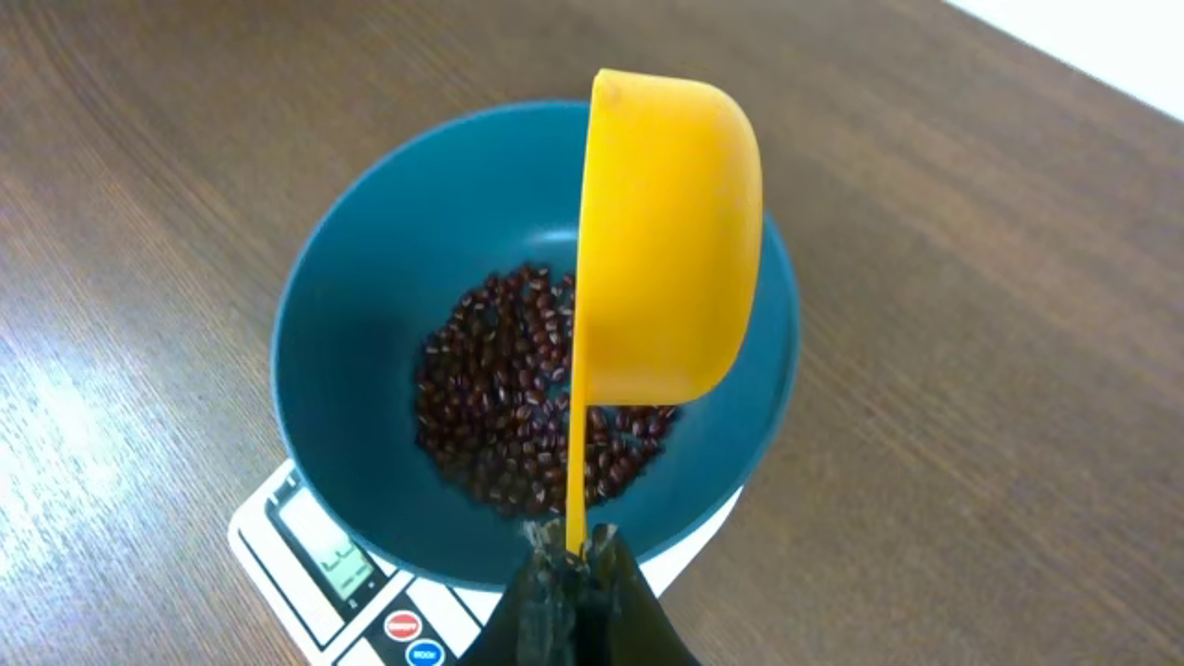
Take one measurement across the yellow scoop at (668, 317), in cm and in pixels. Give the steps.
Real size: about 3.1 cm
Edge pixels: (576, 310), (746, 323)
Size in the image = sqrt((746 - 576)^2 + (323 - 310)^2) = 170 px
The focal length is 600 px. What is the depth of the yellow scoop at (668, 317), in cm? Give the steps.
Distance = focal length * real size / size in the image = 600 * 3.1 / 170 = 10.9 cm
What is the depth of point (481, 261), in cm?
26.6
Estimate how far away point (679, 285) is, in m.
0.105
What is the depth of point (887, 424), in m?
0.270
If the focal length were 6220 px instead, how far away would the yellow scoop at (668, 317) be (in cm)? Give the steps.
Distance = focal length * real size / size in the image = 6220 * 3.1 / 170 = 113.4 cm
